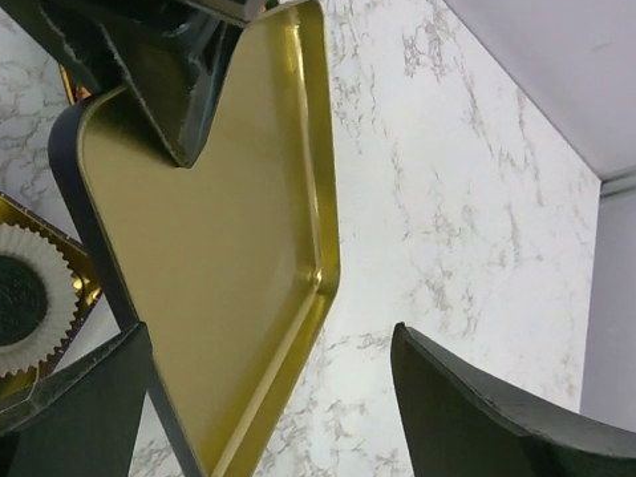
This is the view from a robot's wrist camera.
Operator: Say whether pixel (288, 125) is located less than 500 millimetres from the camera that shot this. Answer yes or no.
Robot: Yes
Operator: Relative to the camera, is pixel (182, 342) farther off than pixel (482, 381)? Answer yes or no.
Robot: Yes
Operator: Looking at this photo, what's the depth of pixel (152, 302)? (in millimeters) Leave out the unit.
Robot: 174
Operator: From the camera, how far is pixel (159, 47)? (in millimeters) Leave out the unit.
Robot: 111
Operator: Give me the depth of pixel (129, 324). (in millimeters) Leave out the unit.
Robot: 153
